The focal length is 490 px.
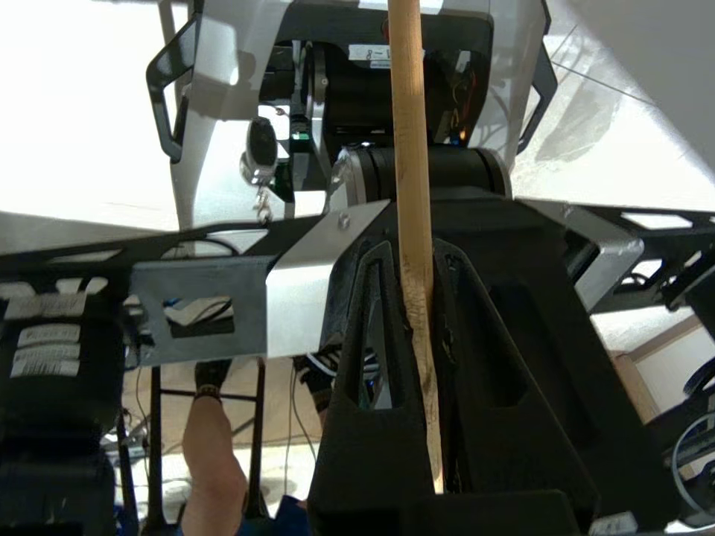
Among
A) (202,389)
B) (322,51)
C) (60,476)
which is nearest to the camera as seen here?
(60,476)

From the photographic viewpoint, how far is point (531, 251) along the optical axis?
414 millimetres

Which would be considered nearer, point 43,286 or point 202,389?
point 43,286

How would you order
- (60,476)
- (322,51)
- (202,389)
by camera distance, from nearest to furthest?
(60,476) < (322,51) < (202,389)

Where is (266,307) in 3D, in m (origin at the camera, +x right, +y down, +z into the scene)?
(-0.078, 0.033, 0.410)

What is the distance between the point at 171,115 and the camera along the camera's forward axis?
2.141 feet

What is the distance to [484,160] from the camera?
50.7 cm

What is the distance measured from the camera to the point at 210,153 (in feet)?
2.203

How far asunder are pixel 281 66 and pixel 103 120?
0.425m

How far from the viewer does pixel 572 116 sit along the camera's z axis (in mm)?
1049

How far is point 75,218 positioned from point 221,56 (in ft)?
2.137

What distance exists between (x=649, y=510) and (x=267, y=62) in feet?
1.868

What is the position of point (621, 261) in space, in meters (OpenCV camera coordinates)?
(0.254, -0.006, 0.458)

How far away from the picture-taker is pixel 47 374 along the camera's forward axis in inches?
12.89

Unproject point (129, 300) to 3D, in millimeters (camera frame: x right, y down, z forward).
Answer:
(-177, 25, 378)

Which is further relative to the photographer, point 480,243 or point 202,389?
point 202,389

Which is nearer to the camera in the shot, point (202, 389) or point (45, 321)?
point (45, 321)

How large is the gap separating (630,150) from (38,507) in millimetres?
1294

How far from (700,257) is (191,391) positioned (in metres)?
1.442

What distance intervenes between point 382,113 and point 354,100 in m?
0.049

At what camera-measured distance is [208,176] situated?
0.703m

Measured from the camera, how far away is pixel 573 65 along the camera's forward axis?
3.091ft

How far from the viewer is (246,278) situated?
0.380 metres
